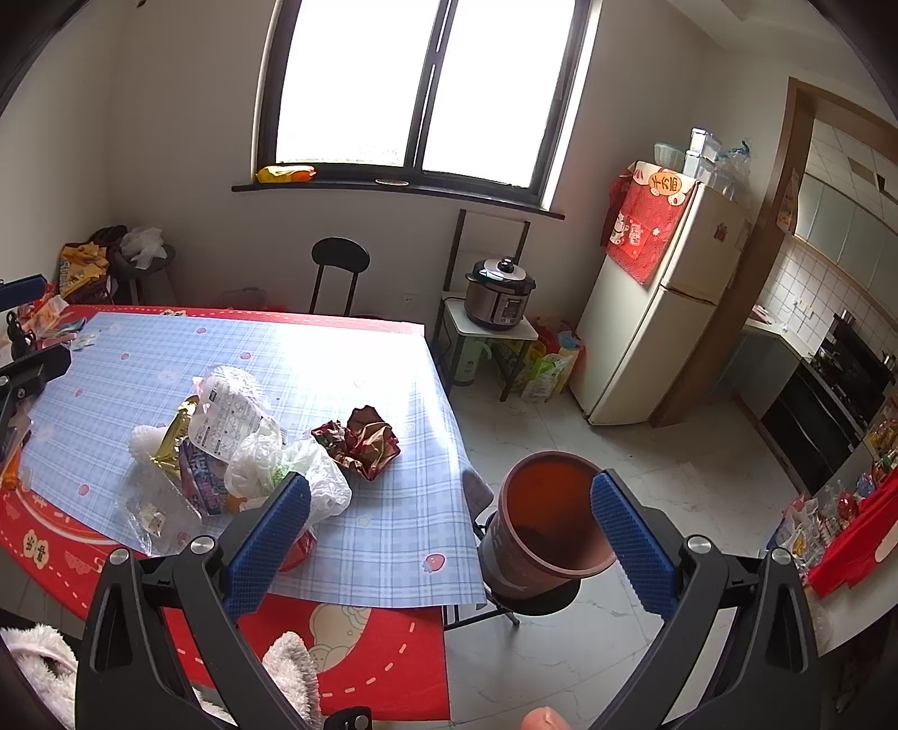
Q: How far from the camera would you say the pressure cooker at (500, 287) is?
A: 137.8 centimetres
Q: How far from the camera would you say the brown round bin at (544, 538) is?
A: 71.8 centimetres
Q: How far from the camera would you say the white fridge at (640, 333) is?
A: 141.6 centimetres
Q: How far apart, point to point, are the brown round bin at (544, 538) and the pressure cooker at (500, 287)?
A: 98.9 centimetres
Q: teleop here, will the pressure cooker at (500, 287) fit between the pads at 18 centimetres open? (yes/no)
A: no
